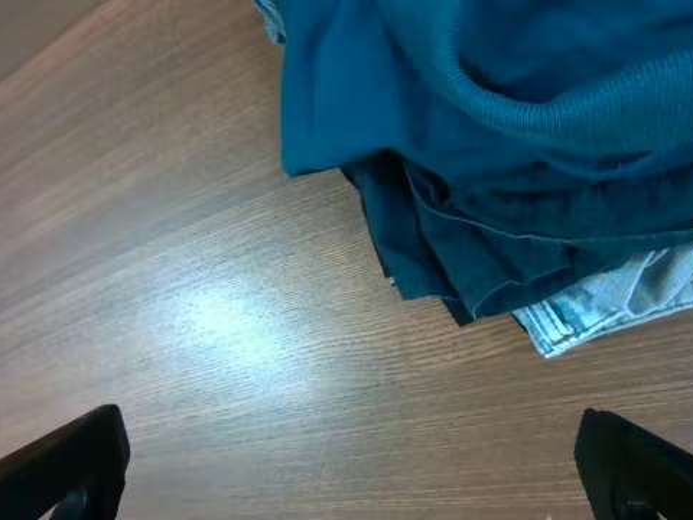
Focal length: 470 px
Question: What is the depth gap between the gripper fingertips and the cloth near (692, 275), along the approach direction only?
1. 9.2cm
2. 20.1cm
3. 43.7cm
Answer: 1

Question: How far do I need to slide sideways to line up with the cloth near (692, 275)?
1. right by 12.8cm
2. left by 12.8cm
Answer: 1

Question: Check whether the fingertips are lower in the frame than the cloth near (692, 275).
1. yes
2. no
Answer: 1

